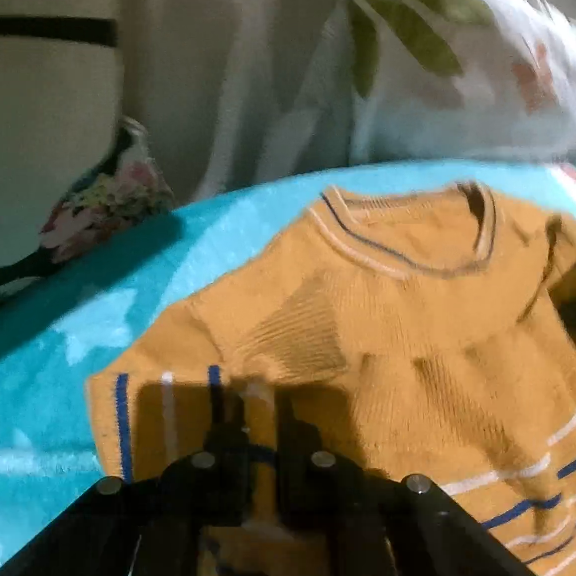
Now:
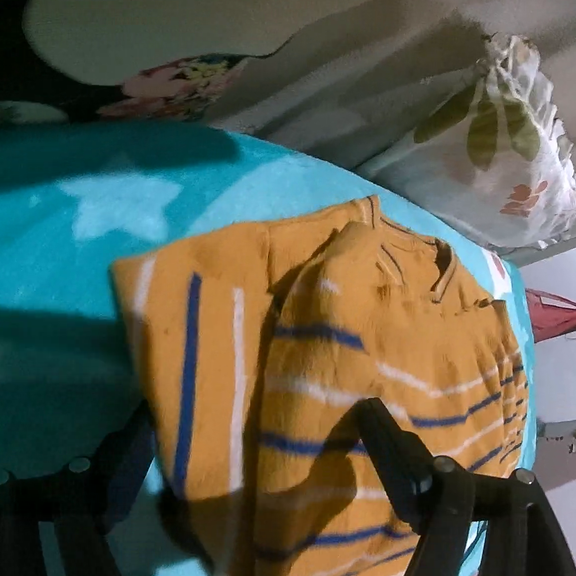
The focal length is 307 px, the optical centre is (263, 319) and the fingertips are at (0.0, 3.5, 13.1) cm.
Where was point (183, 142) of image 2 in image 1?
[132, 247]
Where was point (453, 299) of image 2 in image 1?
[511, 244]
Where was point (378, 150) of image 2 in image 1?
[348, 129]
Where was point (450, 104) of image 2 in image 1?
[357, 33]
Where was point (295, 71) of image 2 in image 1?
[205, 114]
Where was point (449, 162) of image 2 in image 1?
[420, 93]
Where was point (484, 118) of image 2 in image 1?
[402, 20]
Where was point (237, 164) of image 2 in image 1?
[180, 242]
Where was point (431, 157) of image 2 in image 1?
[399, 101]
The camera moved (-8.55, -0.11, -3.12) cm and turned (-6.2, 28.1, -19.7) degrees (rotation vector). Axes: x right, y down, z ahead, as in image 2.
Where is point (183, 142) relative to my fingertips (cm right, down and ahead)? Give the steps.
Same point in image 1: (132, 247)
Lens distortion: large, but it has little effect on this depth
Corrected for the turn = (132, 247) rotated by (6.2, -28.1, 19.7) degrees = (-64, 76)
Disparity in x = -64 − 183 = -247 px
Pixels from centre = -64 − 263 = -327 px
Depth = (focal length × move right − pixels from centre × move ahead) ÷ disparity = (307 × (-8.55) − (-327) × (-3.12)) ÷ (-247) = (-2624.85 − 1020.24) ÷ (-247) = -3645.09 ÷ (-247) = 14.8 cm
Right of the camera ≈ -4.5 cm
Down from the camera ≈ -10.0 cm
From the fingertips = (right, down, depth) − fingertips = (-4.5, -10.0, 14.8) − (0.0, 3.5, 13.1) = (-4.5, -13.5, 1.7) cm
Between the fingers? no
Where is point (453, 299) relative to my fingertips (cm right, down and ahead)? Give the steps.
Same point in image 1: (511, 244)
Lens distortion: too large to triangulate
Depth ≈ 24.4 cm
Right of the camera ≈ 17.7 cm
Down from the camera ≈ -1.8 cm
From the fingertips = (right, down, depth) − fingertips = (17.7, -1.8, 24.4) − (0.0, 3.5, 13.1) = (17.7, -5.3, 11.3) cm
Between the fingers? no
